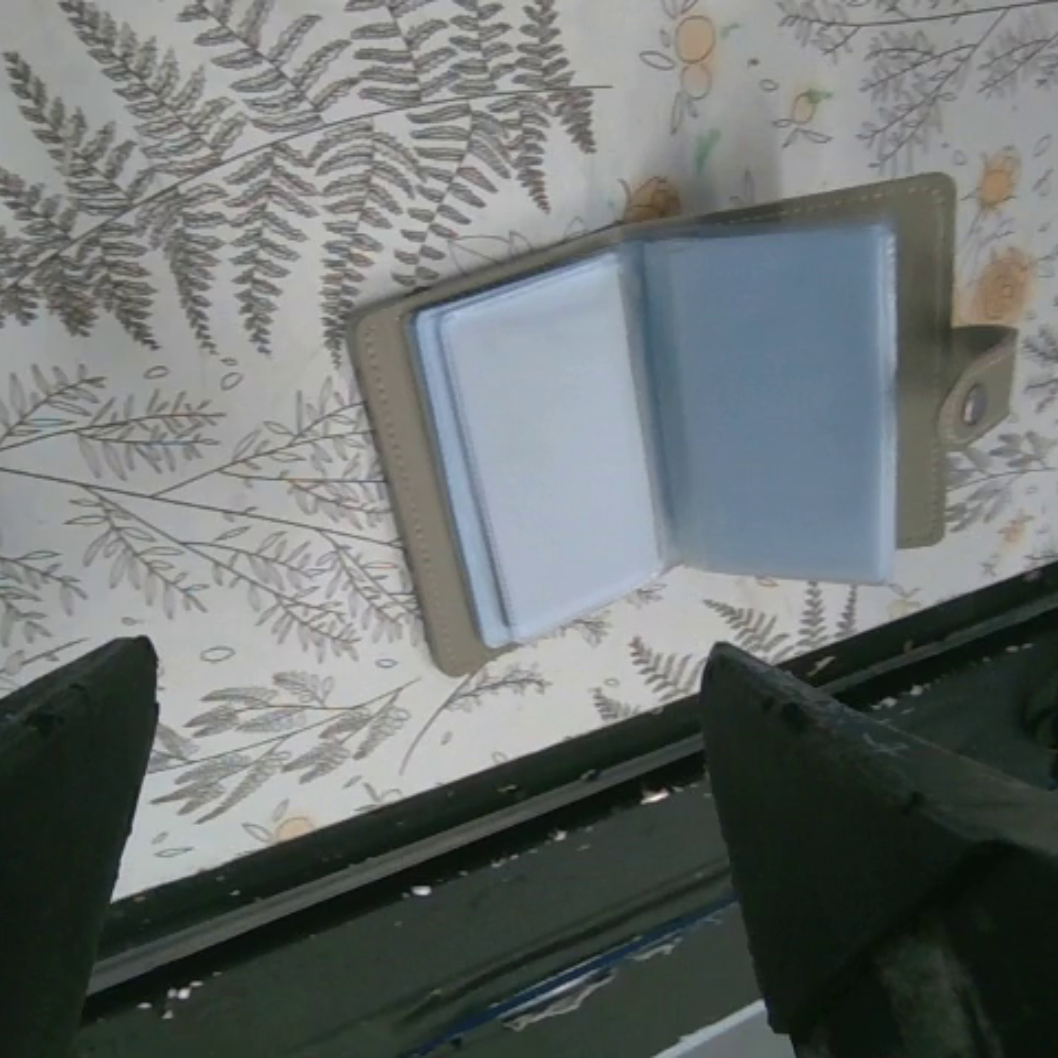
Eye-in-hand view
Q1. How much distance separates the camera from the card holder located at <607, 397>?
A1. ~0.249 meters

Q2. How far does the card holder located at <607, 397> extend at its longest?
A2. ~0.153 meters

Q3. 0.041 meters wide hole, the card holder located at <607, 397> pass or not
A3. nope

